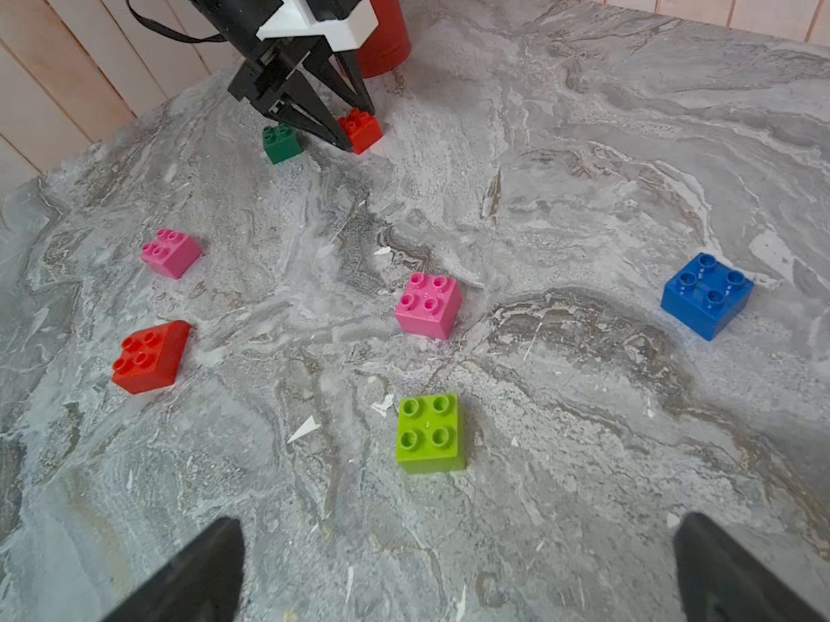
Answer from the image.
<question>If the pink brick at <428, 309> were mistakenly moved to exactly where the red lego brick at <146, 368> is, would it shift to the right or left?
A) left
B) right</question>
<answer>A</answer>
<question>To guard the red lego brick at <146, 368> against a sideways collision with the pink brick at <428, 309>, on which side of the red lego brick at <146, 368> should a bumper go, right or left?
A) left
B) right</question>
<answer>B</answer>
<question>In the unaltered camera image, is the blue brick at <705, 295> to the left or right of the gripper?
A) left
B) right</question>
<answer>B</answer>
